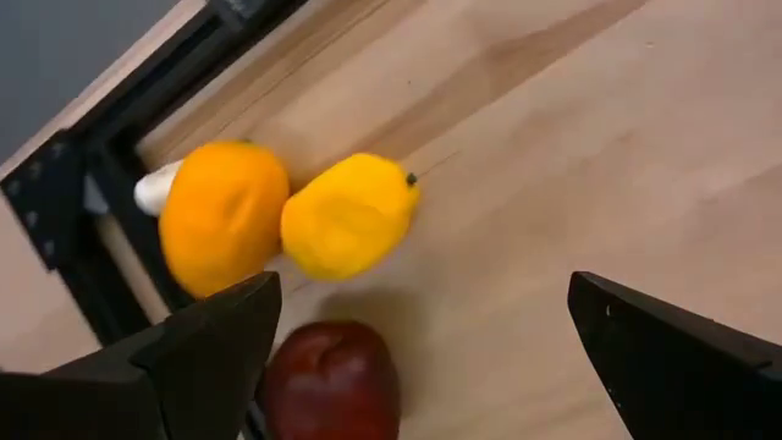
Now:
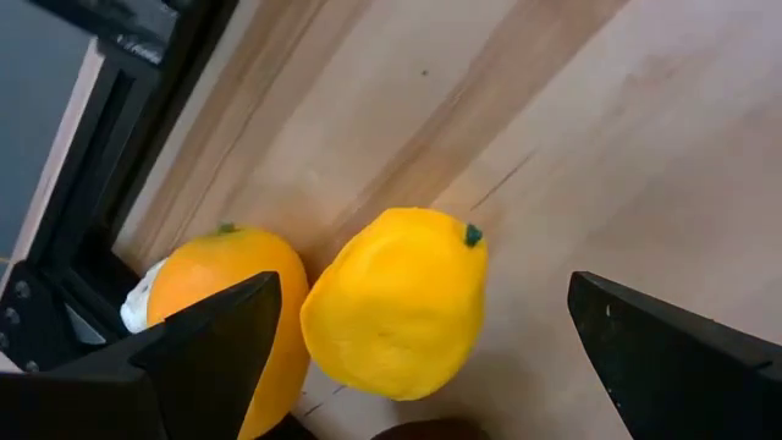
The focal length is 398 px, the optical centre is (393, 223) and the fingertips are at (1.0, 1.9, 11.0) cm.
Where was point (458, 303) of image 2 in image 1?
[393, 210]
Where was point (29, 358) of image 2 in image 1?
[33, 209]
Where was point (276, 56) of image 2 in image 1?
[314, 47]
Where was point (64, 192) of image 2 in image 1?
[125, 90]
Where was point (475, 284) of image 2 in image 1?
[407, 206]
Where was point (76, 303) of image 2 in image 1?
[97, 172]
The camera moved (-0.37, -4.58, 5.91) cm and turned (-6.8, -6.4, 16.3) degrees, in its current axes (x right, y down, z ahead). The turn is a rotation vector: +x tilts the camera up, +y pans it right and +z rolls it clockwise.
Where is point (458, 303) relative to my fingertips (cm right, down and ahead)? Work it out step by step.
Same point in image 1: (393, 210)
Lens distortion: small
Without the rotation = (393, 210) rotated by (6.8, 6.4, -16.3) degrees = (427, 157)
Shift in y = 157 - 303 = -146 px
Pixels from centre = 157 - 223 = -66 px
Depth = (focal length * move down - pixels from centre * move ahead) / shift = (398 * (-4.58) - (-66) * 5.91) / (-146) = (-1822.84 - (-390.06)) / (-146) = -1432.78 / (-146) = 9.8 cm
Right of the camera = (x - centre x) * depth / focal length = (458 - 393) * 9.8 / 398 = 1.6 cm
Down from the camera = (y - centre y) * depth / focal length = (303 - 223) * 9.8 / 398 = 2.0 cm
From the fingertips = (right, down, depth) - fingertips = (1.6, 2.0, 9.8) - (1.0, 1.9, 11.0) = (0.6, 0.1, -1.2) cm
Between the fingers? yes
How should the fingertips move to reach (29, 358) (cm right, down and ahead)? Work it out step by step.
Same point in image 1: (33, 209)
Lens distortion: small
Without the rotation = (33, 209) rotated by (6.8, 6.4, -16.3) degrees = (110, 252)
Shift in y = 252 - 358 = -106 px
Pixels from centre = 252 - 223 = 29 px
Depth = (focal length * move down - pixels from centre * move ahead) / shift = (398 * (-4.58) - 29 * 5.91) / (-106) = (-1822.84 - 171.39) / (-106) = -1994.23 / (-106) = 18.8 cm
Right of the camera ≈ -17.4 cm
Down from the camera ≈ 6.5 cm
From the fingertips = (right, down, depth) - fingertips = (-17.4, 6.5, 18.8) - (1.0, 1.9, 11.0) = (-18.4, 4.6, 7.8) cm
Between the fingers? no
